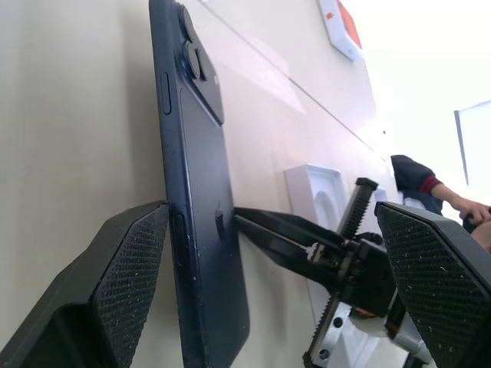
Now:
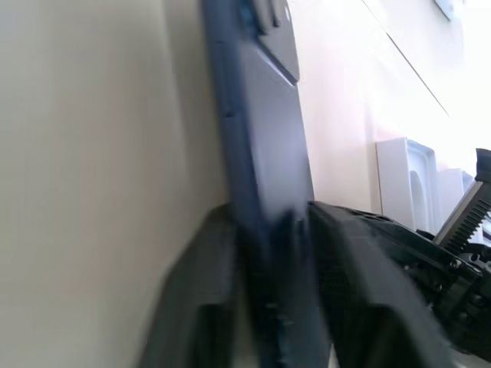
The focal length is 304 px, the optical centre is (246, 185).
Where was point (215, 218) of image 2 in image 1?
on the gripper
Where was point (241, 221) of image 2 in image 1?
moved
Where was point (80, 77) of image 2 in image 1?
out of view
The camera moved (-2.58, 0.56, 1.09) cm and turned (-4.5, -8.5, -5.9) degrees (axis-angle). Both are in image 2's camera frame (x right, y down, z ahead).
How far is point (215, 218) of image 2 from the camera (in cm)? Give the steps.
Same point in image 1: it moves with the camera, so can't triangulate
Estimated depth ≈ 8.1 cm
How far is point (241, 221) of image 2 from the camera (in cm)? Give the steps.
Same point in image 1: it moved, so can't triangulate
Estimated depth ≈ 7.5 cm
